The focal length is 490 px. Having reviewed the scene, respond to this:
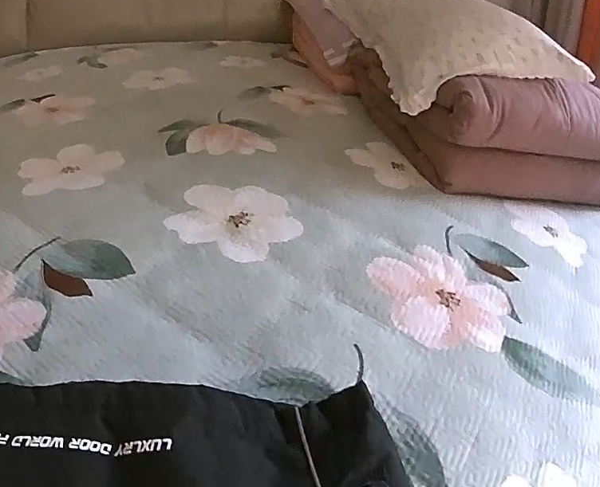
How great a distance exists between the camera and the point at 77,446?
290 millimetres

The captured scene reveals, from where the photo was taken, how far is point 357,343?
21.52 inches

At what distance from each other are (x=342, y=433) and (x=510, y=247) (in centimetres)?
56.6

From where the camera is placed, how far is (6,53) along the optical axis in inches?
55.25

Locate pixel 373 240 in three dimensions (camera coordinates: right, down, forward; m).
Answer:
(0.109, -0.007, 0.727)

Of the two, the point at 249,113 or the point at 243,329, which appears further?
the point at 249,113

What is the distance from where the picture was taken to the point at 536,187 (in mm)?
961

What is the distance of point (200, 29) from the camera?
5.156 feet

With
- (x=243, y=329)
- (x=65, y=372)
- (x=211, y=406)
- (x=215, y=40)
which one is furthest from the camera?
(x=215, y=40)

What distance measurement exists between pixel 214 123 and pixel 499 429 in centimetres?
78.4

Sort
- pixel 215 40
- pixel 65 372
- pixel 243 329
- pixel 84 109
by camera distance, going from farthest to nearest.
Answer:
pixel 215 40
pixel 84 109
pixel 243 329
pixel 65 372

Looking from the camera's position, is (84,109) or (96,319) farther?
(84,109)

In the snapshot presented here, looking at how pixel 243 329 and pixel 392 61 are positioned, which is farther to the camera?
pixel 392 61

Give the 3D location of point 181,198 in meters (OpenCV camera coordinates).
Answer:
(-0.178, -0.071, 0.734)

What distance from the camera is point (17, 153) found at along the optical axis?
0.814 m

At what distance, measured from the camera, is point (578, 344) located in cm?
63.7

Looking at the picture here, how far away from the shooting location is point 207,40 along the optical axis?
160.4 centimetres

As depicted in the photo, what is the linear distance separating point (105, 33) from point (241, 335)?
138.8 cm

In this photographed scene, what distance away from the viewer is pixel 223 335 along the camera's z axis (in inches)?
20.53

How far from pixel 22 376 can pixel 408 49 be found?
0.938 m

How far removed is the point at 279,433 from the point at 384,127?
872 millimetres

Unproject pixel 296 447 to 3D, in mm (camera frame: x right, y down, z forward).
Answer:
(2, 158, 361)
